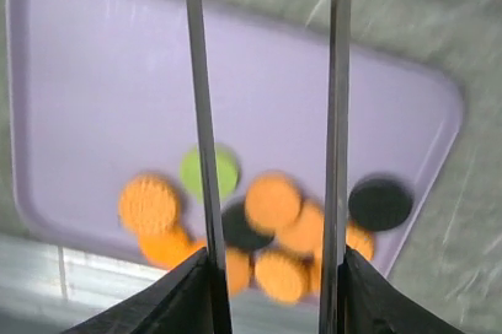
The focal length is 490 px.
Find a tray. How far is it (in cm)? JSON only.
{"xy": [101, 77], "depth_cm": 33.8}
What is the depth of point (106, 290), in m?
0.446
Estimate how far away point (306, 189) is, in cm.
36.8
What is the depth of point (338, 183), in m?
0.372
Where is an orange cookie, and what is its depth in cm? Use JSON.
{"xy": [150, 200], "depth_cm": 36.9}
